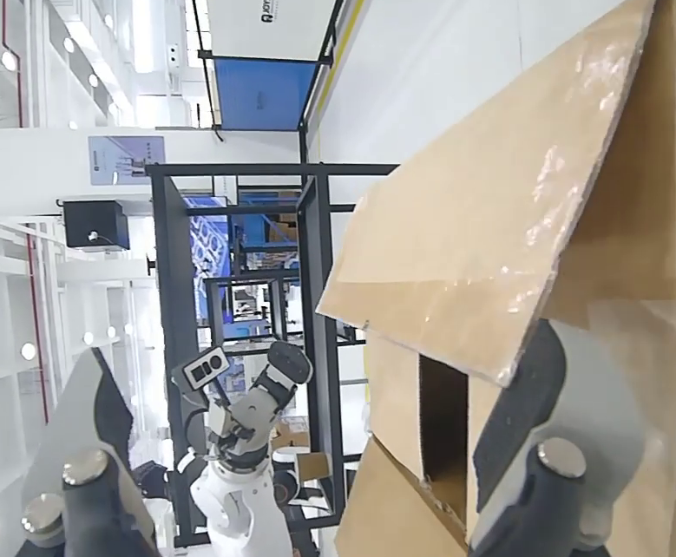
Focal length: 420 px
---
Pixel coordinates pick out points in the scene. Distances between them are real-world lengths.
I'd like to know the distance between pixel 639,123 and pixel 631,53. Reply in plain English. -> The segment joining pixel 639,123 and pixel 631,53 has a length of 0.7 inches.
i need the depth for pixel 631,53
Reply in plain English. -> Pixel 631,53 lies at roughly 4.2 inches from the camera.
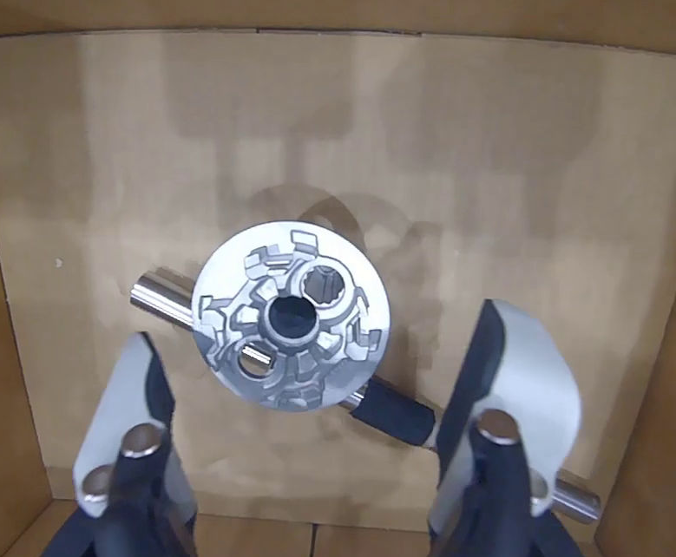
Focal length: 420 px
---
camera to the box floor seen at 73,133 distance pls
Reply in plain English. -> The box floor seen at 73,133 is at a depth of 6.3 inches.
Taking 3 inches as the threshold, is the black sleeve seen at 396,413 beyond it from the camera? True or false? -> True
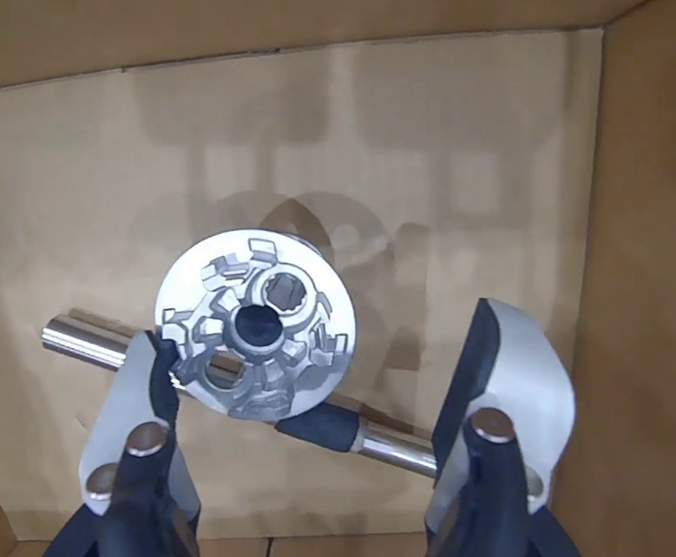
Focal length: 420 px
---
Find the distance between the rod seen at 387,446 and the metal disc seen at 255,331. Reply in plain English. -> The segment joining the rod seen at 387,446 and the metal disc seen at 255,331 has a length of 3.6 inches.
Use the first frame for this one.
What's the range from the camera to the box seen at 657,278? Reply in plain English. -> Seen from the camera, the box seen at 657,278 lies at a depth of 4.3 inches.
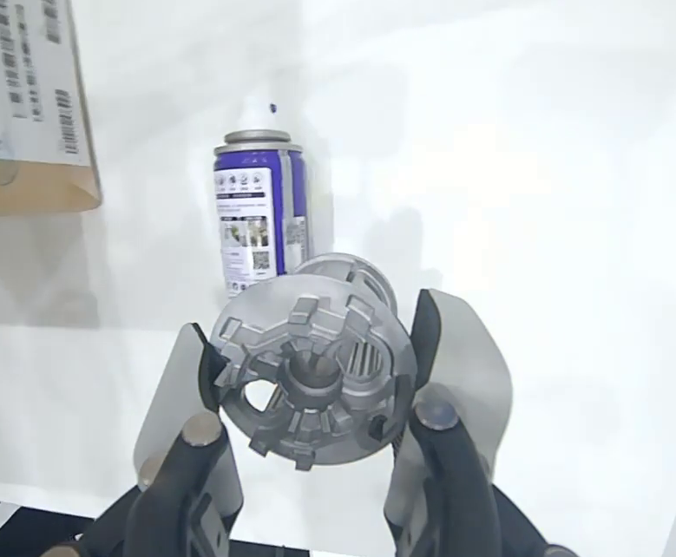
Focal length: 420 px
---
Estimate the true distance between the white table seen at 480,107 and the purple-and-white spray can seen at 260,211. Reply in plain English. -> The distance of the white table seen at 480,107 from the purple-and-white spray can seen at 260,211 is about 4.7 inches.
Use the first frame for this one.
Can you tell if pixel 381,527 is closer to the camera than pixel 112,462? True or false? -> False
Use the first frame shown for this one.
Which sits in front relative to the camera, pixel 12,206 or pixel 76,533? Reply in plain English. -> Between pixel 12,206 and pixel 76,533, the one more in the foreground is pixel 76,533.
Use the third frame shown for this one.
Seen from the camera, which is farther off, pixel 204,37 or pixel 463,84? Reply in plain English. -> Of pixel 204,37 and pixel 463,84, the one farther from the camera is pixel 463,84.
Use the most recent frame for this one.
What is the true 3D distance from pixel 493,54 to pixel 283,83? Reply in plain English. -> Taking depth into account, pixel 493,54 and pixel 283,83 are 4.1 inches apart.
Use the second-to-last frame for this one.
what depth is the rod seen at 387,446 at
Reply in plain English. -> From where the picture was taken, the rod seen at 387,446 is about 7.0 inches away.
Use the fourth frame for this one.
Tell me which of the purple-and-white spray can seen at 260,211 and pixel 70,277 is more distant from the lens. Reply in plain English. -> Between the purple-and-white spray can seen at 260,211 and pixel 70,277, the greater distance from the camera belongs to pixel 70,277.
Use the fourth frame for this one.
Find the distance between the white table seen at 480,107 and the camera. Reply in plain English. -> The depth of the white table seen at 480,107 is 8.2 inches.
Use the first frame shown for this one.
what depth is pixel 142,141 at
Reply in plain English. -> The distance from the camera to pixel 142,141 comes out to 137.8 inches.
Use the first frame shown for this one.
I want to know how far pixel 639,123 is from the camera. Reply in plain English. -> The range from the camera to pixel 639,123 is 4.5 inches.
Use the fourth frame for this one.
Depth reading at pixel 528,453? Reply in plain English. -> Looking through the camera, pixel 528,453 is about 9.7 inches away.
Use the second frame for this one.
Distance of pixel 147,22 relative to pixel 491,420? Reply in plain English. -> Measured in 3D, the distance from pixel 491,420 to pixel 147,22 is 6.3 inches.
